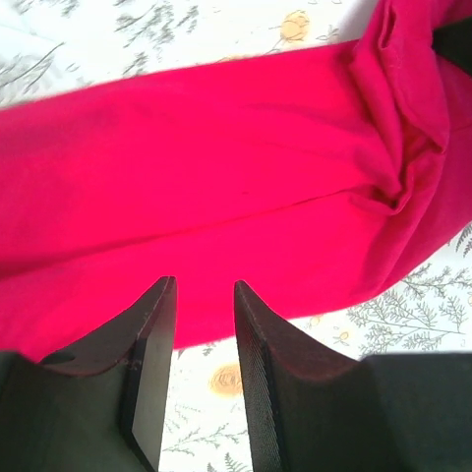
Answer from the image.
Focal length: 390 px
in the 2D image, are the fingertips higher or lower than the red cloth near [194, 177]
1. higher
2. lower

2

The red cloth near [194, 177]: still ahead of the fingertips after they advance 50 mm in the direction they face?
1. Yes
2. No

1

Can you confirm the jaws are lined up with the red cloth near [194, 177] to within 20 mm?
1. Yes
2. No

2

